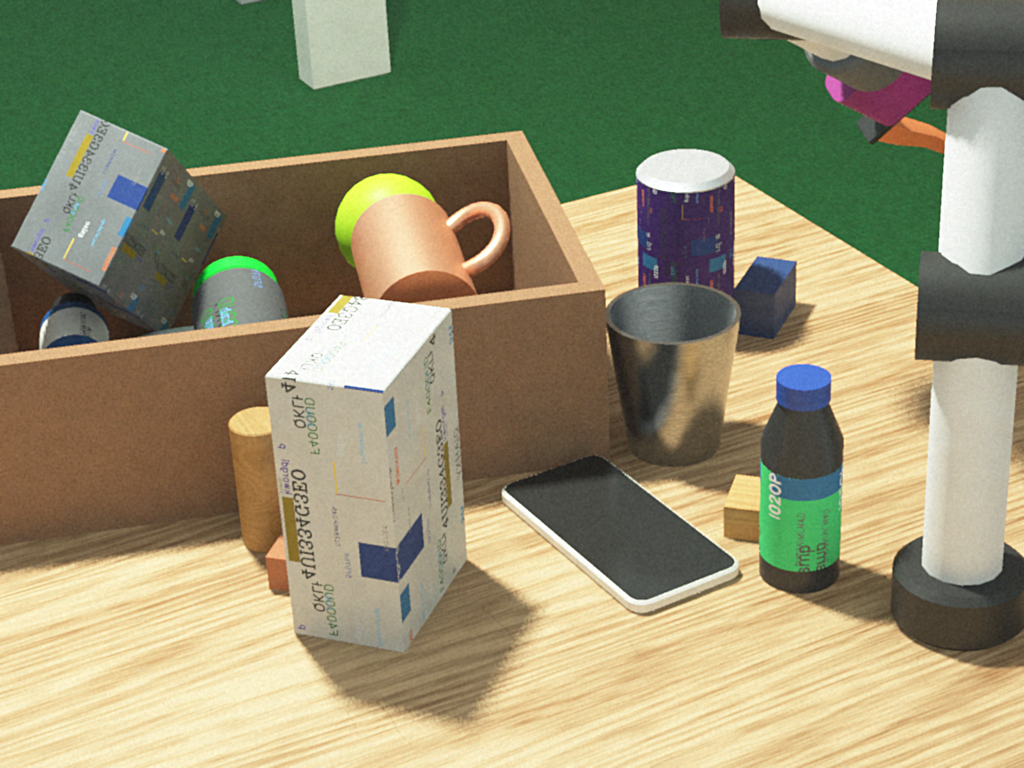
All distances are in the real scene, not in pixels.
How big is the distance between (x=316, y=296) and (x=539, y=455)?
0.271m

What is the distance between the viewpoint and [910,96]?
4.618 ft

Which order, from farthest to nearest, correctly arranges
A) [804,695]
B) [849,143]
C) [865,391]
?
[849,143], [865,391], [804,695]

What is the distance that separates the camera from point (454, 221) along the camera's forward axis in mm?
1367

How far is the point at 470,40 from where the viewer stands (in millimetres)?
3820

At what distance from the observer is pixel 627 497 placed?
1289 mm

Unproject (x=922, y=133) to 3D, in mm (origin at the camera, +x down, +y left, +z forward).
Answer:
(-170, -279, 1459)

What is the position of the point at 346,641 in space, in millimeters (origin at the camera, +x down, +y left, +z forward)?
(142, 91, 1184)

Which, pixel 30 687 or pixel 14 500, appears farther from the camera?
pixel 14 500

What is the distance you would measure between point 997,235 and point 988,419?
0.318ft

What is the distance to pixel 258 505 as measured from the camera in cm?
125.2

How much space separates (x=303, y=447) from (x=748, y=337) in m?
0.448

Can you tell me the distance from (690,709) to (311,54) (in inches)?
103.23

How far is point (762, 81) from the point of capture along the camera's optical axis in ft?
11.751

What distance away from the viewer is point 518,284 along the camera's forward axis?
1529mm

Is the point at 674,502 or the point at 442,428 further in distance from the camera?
the point at 674,502

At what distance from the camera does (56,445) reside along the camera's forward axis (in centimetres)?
126.5
